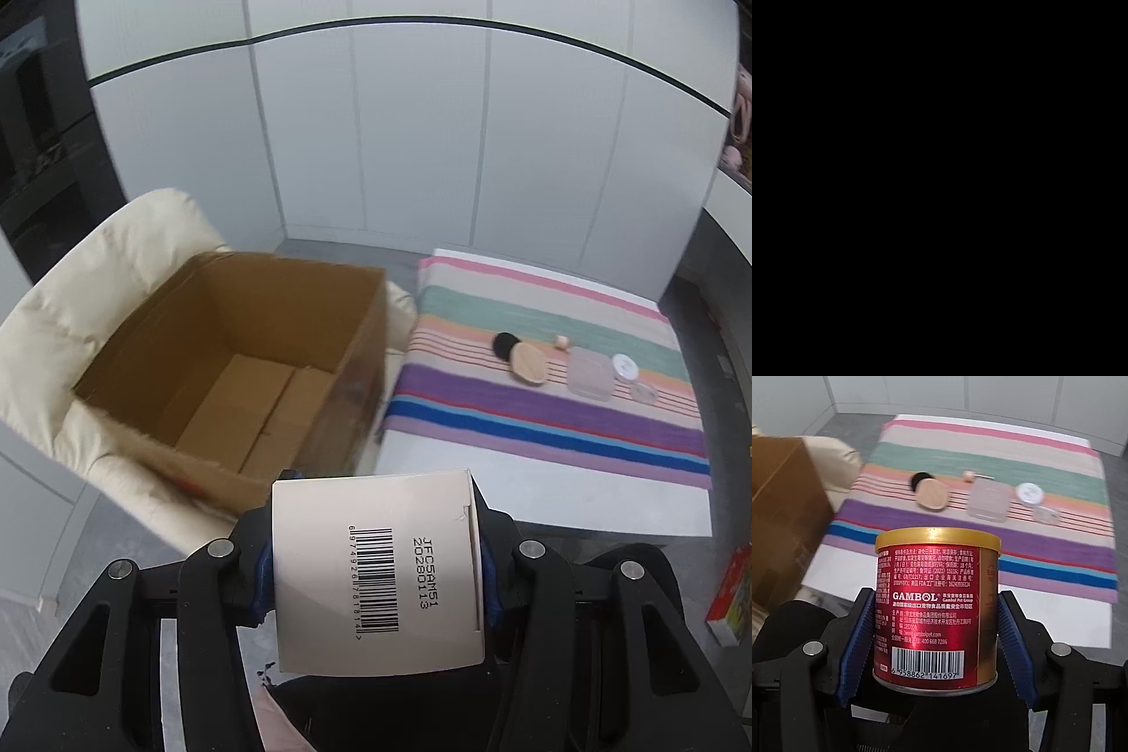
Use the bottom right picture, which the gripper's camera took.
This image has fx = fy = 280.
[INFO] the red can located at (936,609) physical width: 1.9 inches
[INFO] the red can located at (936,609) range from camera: 3.6 inches
